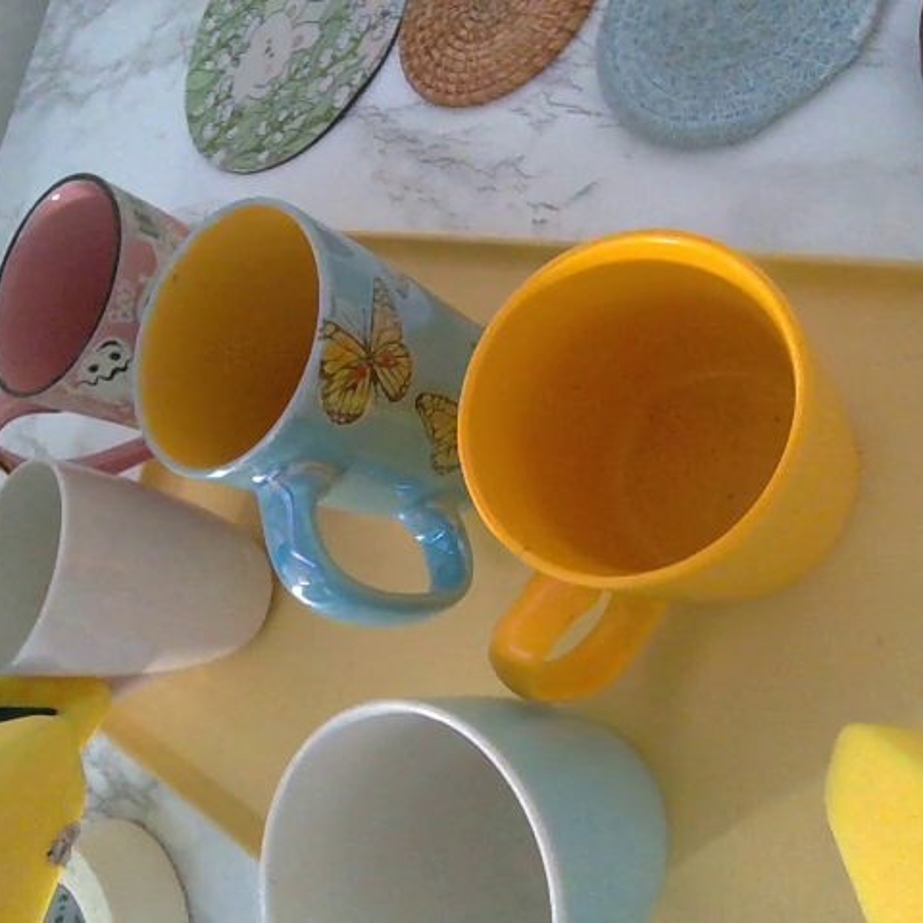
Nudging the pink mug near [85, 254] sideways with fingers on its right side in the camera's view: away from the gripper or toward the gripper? Away from the gripper.
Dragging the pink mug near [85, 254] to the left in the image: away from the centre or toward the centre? Away from the centre.
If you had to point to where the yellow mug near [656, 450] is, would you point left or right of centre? Right.
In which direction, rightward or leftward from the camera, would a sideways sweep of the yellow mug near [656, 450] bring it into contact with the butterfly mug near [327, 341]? Leftward.
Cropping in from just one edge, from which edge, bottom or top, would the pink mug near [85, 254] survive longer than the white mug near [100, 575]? Bottom.
